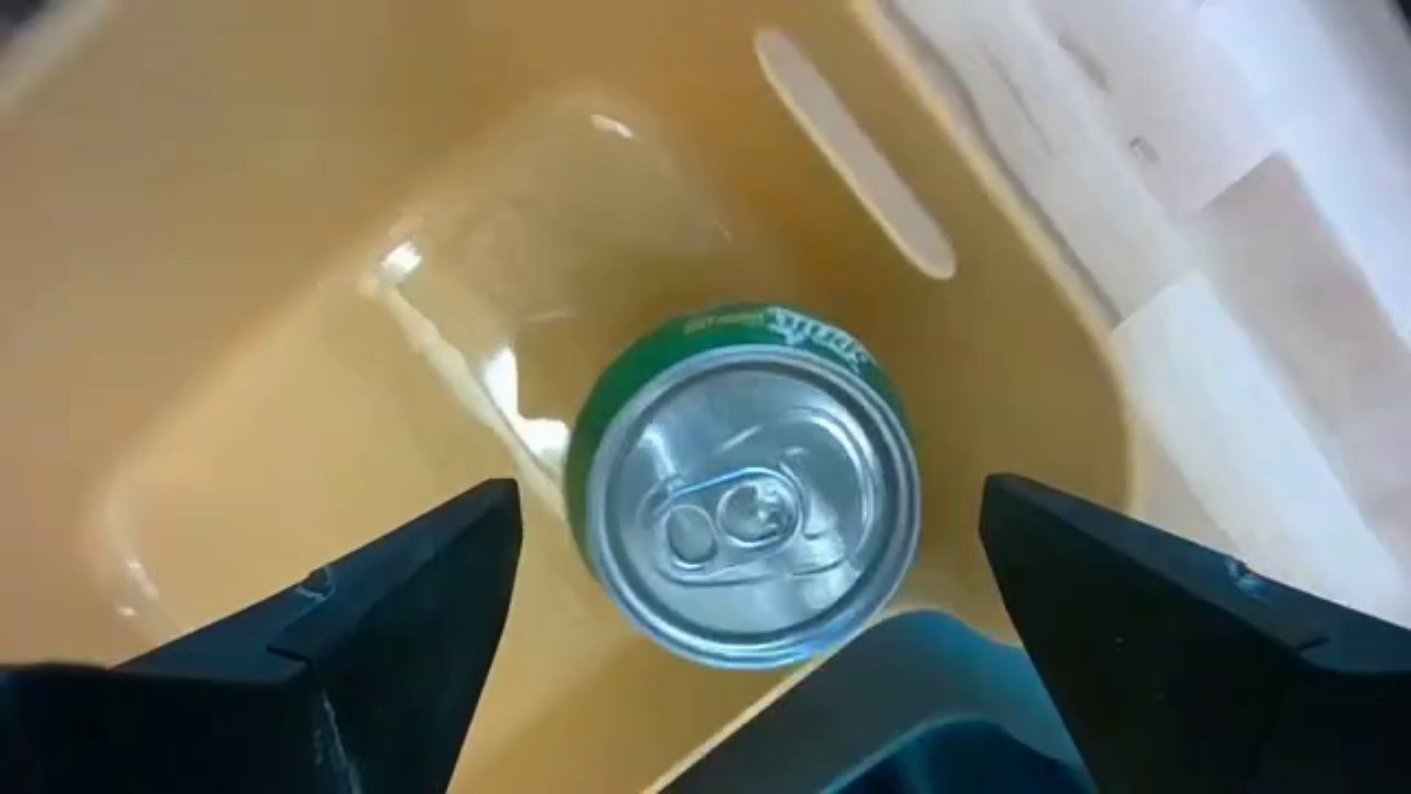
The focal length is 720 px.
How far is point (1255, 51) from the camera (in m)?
0.229
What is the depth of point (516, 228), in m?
0.222
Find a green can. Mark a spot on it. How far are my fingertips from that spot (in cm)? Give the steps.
Where the fingertips would meet: pixel (769, 514), depth ≈ 10.9 cm
Green can: pixel (741, 484), depth ≈ 11.5 cm
Ahead = object depth - fingertip depth = 11.5 - 10.9 = 0.6 cm
Right of the fingertips ≈ -0.4 cm
Down from the fingertips ≈ -0.4 cm
Total distance = √(ahead² + right² + down²) = √(0.6² + (-0.4)² + (-0.4)²) = 0.8 cm
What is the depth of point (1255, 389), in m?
0.245
